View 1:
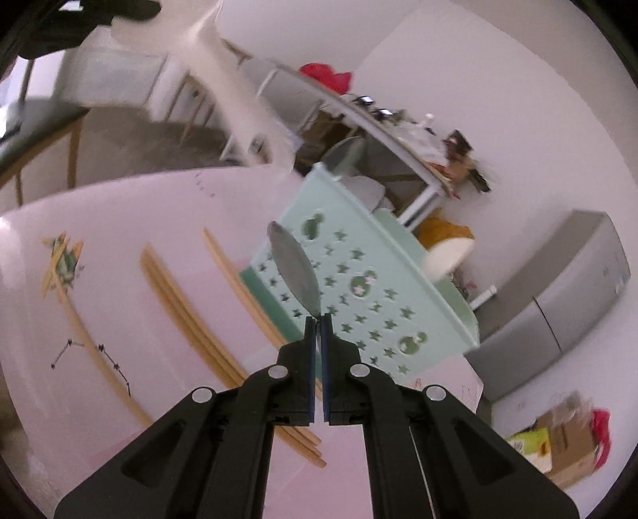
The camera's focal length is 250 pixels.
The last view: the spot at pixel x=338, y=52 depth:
66 inches
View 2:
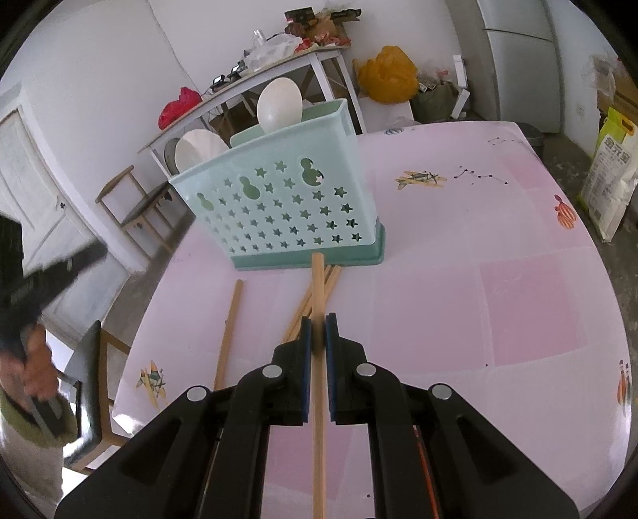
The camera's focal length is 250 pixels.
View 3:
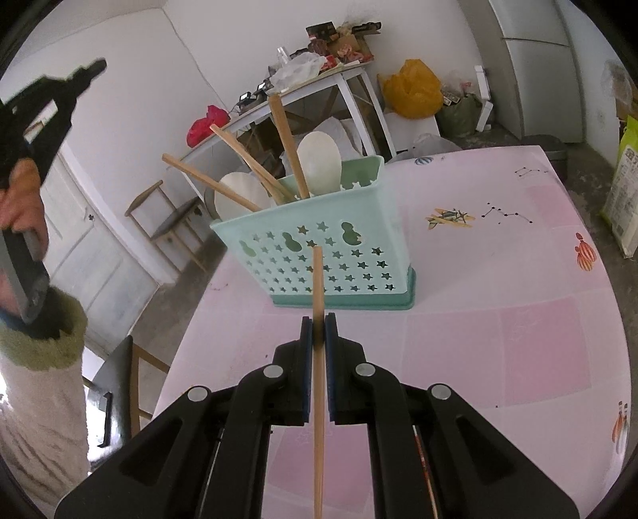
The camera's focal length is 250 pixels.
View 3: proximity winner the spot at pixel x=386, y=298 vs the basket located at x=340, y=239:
the basket located at x=340, y=239
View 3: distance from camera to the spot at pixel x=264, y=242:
9 inches
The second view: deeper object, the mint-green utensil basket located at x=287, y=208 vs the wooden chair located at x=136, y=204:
the wooden chair
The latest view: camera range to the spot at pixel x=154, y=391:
41 inches
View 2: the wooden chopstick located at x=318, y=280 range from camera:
6 inches
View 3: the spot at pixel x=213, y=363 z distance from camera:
12 inches
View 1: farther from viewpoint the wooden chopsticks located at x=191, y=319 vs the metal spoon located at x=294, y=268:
the wooden chopsticks
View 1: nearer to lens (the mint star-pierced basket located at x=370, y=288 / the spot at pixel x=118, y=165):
the mint star-pierced basket located at x=370, y=288
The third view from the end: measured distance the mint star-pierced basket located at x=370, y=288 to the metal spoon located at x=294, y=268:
4 inches
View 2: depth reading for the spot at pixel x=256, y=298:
10 inches
